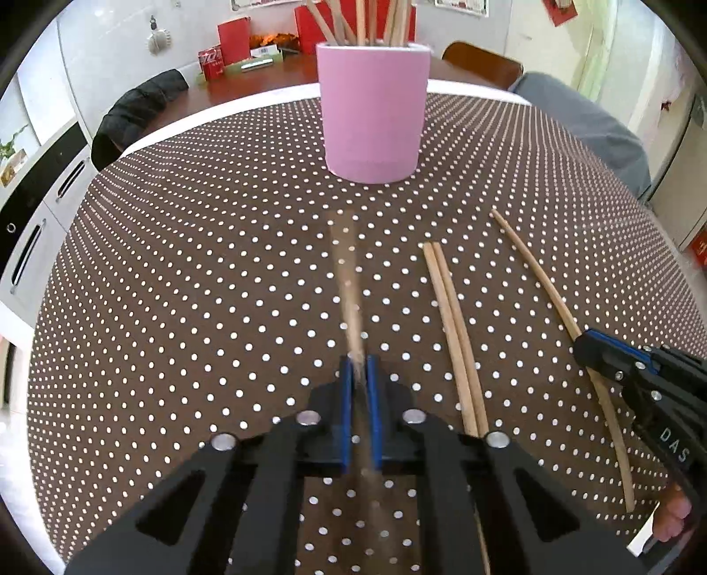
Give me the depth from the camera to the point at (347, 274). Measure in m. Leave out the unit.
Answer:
0.156
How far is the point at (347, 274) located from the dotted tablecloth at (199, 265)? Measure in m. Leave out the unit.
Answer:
0.103
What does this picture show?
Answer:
It shows black grippers working over a dotted tablecloth with wooden sticks and a pink cup full of sticks.
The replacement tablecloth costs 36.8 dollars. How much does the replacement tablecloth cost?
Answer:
The replacement tablecloth costs 36.8 dollars.
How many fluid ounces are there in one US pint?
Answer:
There are 16 US fluid ounces in one US pint.
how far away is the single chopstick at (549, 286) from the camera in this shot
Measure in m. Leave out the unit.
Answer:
0.147
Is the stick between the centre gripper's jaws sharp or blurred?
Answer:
It looks blurred, especially compared with the other sticks on the table.
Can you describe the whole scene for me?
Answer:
A table covered with a brown, white-dotted cloth holds several thin wooden sticks and a pink cup with more sticks standing in it. A black gripper with blue-edged jaws reaches in from the bottom, and another similar gripper comes in from the right with part of a hand visible near it. Behind the table are a wooden surface with red items, chairs and white cabinets.
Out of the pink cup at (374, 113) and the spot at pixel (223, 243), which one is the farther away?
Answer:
spot at pixel (223, 243)
